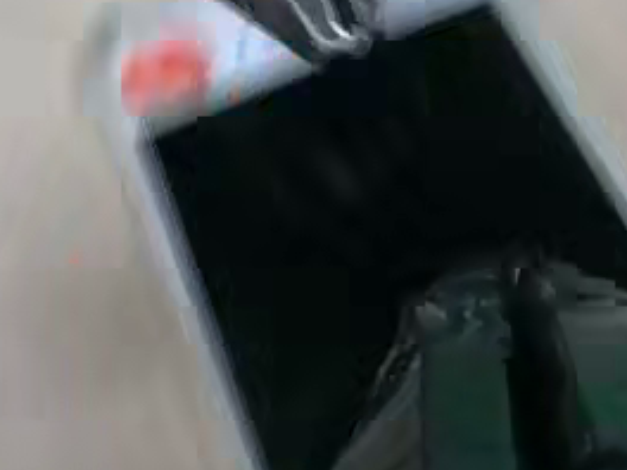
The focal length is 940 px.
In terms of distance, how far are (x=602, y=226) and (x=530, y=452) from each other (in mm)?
49

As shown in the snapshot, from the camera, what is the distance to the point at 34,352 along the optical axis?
0.11 meters

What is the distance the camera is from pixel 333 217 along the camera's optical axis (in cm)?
11.2

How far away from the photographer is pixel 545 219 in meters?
0.11

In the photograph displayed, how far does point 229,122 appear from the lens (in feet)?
0.39

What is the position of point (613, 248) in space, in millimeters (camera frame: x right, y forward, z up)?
(36, 108, -2)

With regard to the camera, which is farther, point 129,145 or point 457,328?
point 129,145

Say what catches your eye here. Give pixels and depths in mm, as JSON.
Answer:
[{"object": "white smartphone", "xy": [355, 172], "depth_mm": 114}]

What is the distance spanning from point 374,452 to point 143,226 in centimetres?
5.8

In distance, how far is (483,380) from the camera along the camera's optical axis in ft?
0.22

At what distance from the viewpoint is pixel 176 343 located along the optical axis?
11.0 centimetres

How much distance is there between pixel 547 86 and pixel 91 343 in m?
0.06

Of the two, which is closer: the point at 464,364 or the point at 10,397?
the point at 464,364

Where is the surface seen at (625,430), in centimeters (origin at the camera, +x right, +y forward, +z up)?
(2.1, 6.1, -1.3)

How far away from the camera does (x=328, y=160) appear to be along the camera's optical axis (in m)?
0.12

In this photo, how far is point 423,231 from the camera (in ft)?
0.36

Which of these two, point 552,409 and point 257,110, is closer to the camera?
point 552,409
